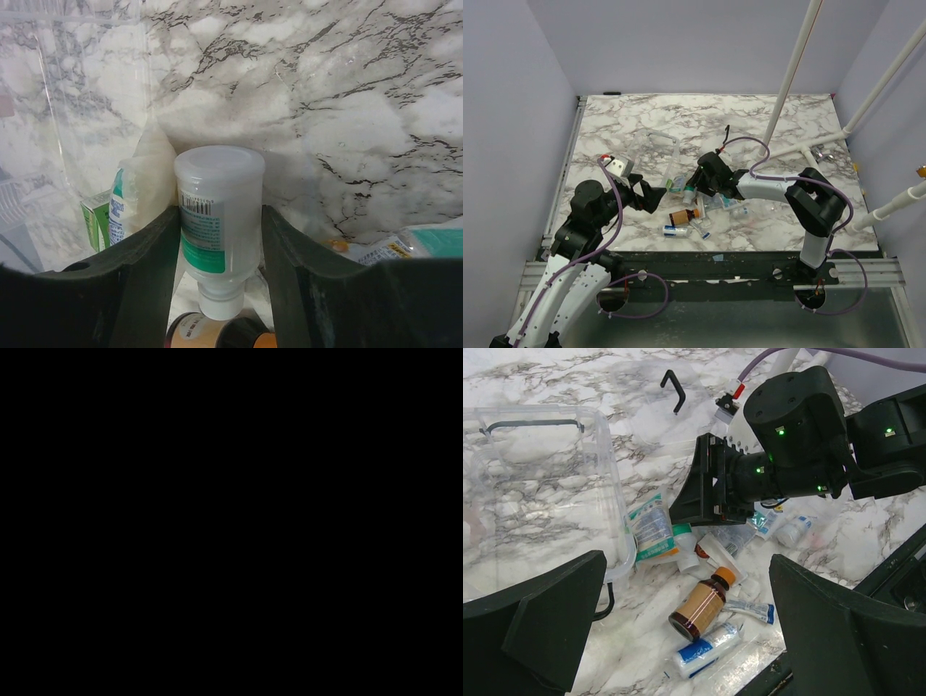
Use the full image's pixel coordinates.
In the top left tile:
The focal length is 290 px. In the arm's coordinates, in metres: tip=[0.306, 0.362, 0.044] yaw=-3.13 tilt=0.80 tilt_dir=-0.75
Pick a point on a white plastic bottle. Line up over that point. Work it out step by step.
White plastic bottle: at (219, 217)
Going straight down, the gripper lands at: (221, 213)
Error right in the picture ~ 0.008 m
Error up in the picture ~ 0.005 m
Picture right, in the arm's axes = (cos(yaw), sin(yaw)) = (cos(-3.13), sin(-3.13)) = (-1.000, -0.012)
Picture up, in the arm's axes = (-sin(yaw), cos(yaw)) = (0.012, -1.000)
Move = error right * picture right + error up * picture up = 0.008 * (-1.000, -0.012) + 0.005 * (0.012, -1.000) = (-0.008, -0.005) m
Goal = tip + move = (0.306, 0.362) + (-0.008, -0.005) = (0.298, 0.357) m
Distance to move = sqrt((-0.008)**2 + (-0.005)**2) = 0.009 m
Lined up to begin with (within 0.02 m)? 0.009 < 0.02, so yes
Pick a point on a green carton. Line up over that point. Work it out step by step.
Green carton: at (94, 217)
Going straight down, the gripper lands at: (221, 213)
Error right in the picture ~ -0.072 m
Error up in the picture ~ -0.011 m
Picture right, in the arm's axes = (cos(yaw), sin(yaw)) = (cos(-3.13), sin(-3.13)) = (-1.000, -0.012)
Picture up, in the arm's axes = (-sin(yaw), cos(yaw)) = (0.012, -1.000)
Move = error right * picture right + error up * picture up = -0.072 * (-1.000, -0.012) + (-0.011) * (0.012, -1.000) = (0.072, 0.012) m
Goal = tip + move = (0.306, 0.362) + (0.072, 0.012) = (0.378, 0.374) m
Distance to move = sqrt(0.072**2 + 0.012**2) = 0.073 m
Lined up to begin with (within 0.02 m)? 0.073 >= 0.02, so no
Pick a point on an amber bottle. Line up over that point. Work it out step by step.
Amber bottle: at (210, 335)
Going straight down, the gripper lands at: (221, 213)
Error right in the picture ~ -0.014 m
Error up in the picture ~ -0.098 m
Picture right, in the arm's axes = (cos(yaw), sin(yaw)) = (cos(-3.13), sin(-3.13)) = (-1.000, -0.012)
Picture up, in the arm's axes = (-sin(yaw), cos(yaw)) = (0.012, -1.000)
Move = error right * picture right + error up * picture up = -0.014 * (-1.000, -0.012) + (-0.098) * (0.012, -1.000) = (0.013, 0.098) m
Goal = tip + move = (0.306, 0.362) + (0.013, 0.098) = (0.319, 0.460) m
Distance to move = sqrt(0.013**2 + 0.098**2) = 0.099 m
Lined up to begin with (within 0.02 m)? 0.099 >= 0.02, so no
